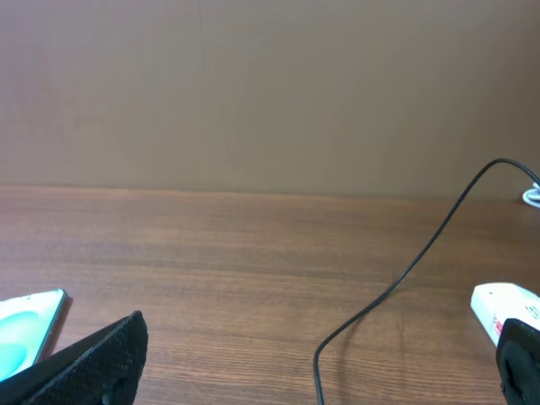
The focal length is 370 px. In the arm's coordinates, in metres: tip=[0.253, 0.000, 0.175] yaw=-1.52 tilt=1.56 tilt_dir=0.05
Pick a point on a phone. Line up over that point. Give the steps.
Phone: at (12, 336)
Spot straight below the gripper: below the picture
Offset right in the picture ≈ -0.281 m
Offset up in the picture ≈ 0.171 m
Picture right, in the arm's axes = (cos(yaw), sin(yaw)) = (cos(-1.52), sin(-1.52)) = (0.051, -0.999)
Picture up, in the arm's axes = (-sin(yaw), cos(yaw)) = (0.999, 0.051)
Move = offset right × picture right + offset up × picture up = -0.281 × (0.051, -0.999) + 0.171 × (0.999, 0.051) = (0.156, 0.289) m
Target = tip + move = (0.253, 0.000) + (0.156, 0.289) = (0.409, 0.289) m
Length of the move = √(0.156² + 0.289²) = 0.328 m
Lined up before moving (within 0.02 m)? 0.328 ≥ 0.02, so no
